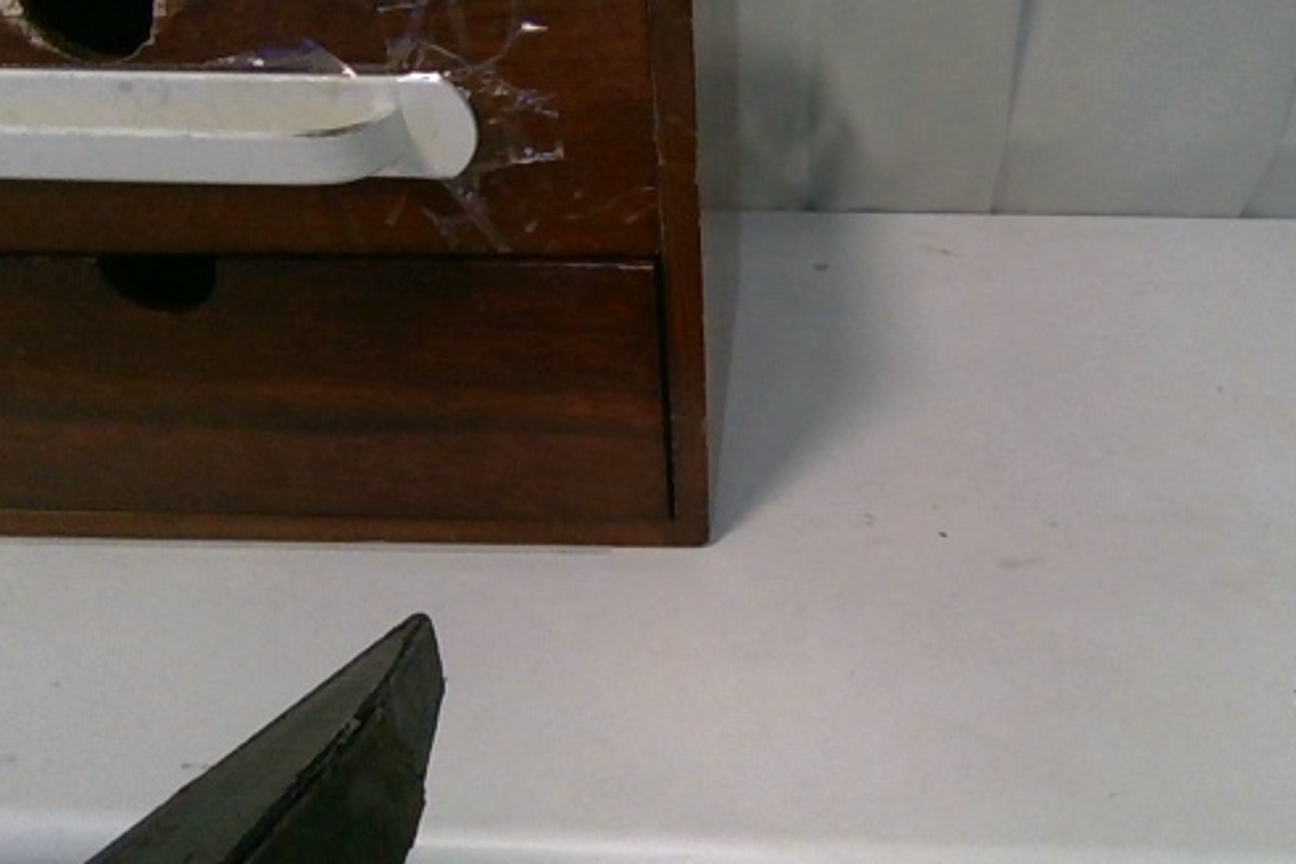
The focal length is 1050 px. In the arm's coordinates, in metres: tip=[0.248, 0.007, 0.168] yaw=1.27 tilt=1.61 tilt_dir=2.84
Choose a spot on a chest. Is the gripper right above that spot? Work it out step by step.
Chest: pixel (554, 383)
Going straight down, the gripper lands: below the image
Offset right in the image: about -0.082 m
Offset up in the image: about 0.237 m
Image right, in the arm's axes = (cos(yaw), sin(yaw)) = (cos(1.27), sin(1.27)) = (0.296, 0.955)
Image up, in the arm's axes = (-sin(yaw), cos(yaw)) = (-0.955, 0.296)
Move = offset right * image right + offset up * image up = -0.082 * (0.296, 0.955) + 0.237 * (-0.955, 0.296) = (-0.251, -0.008) m
Target = tip + move = (0.248, 0.007) + (-0.251, -0.008) = (-0.003, -0.001) m
Distance to move = sqrt((-0.251)^2 + (-0.008)^2) = 0.251 m
Lined up (within 0.02 m)? 0.251 >= 0.02, so no
